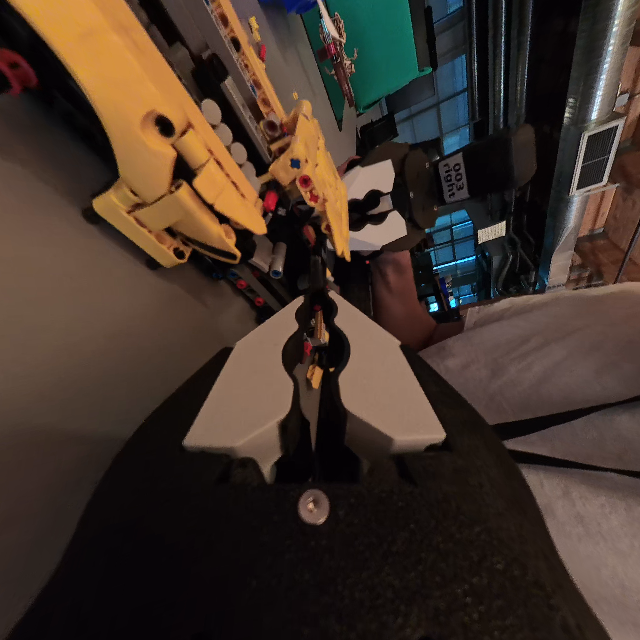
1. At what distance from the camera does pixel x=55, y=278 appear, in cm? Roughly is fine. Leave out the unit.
8
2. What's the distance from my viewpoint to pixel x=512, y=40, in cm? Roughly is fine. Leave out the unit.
389
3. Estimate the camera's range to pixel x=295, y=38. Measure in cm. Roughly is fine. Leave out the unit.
42
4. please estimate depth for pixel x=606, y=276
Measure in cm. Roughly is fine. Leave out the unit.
370
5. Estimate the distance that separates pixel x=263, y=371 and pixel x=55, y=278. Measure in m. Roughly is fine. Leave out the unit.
0.07
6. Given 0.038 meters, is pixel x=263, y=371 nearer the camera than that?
No.
